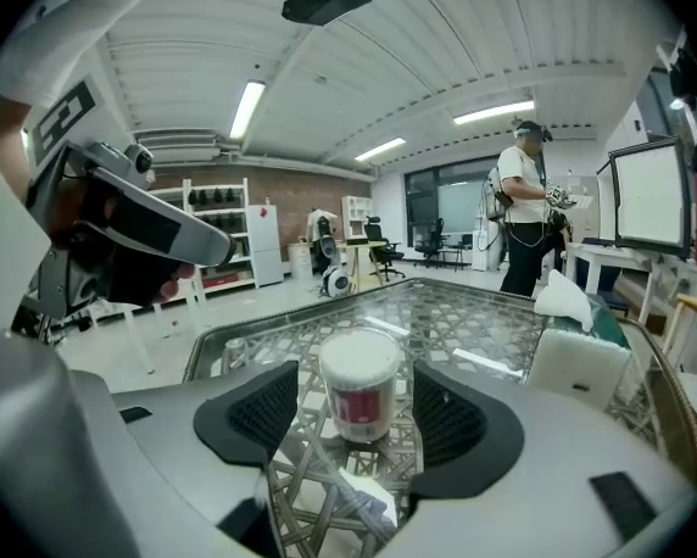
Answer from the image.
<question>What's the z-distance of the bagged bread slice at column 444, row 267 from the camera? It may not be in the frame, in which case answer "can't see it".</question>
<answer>can't see it</answer>
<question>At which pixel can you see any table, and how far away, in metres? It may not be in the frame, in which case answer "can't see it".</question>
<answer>column 486, row 331, 0.26 m</answer>
